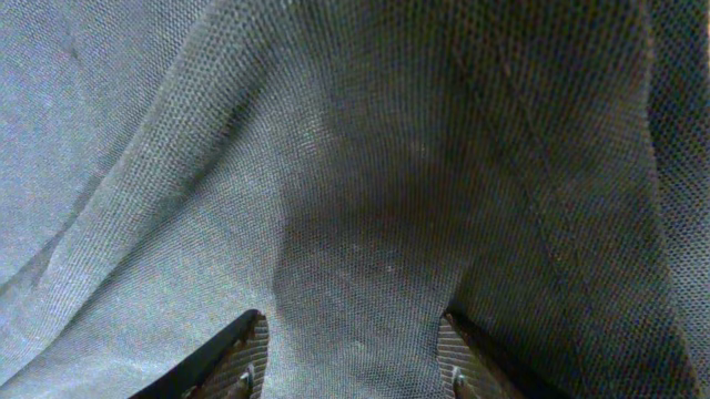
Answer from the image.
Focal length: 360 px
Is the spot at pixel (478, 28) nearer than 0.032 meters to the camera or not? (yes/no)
no
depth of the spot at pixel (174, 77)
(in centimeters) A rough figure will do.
Roughly 8 centimeters.
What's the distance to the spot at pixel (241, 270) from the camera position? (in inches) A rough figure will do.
Around 4 inches.
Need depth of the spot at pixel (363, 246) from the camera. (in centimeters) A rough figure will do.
Estimated at 9 centimeters.
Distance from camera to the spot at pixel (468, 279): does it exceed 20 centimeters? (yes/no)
no
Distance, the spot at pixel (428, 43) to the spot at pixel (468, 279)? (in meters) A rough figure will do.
Somewhere around 0.06 meters.
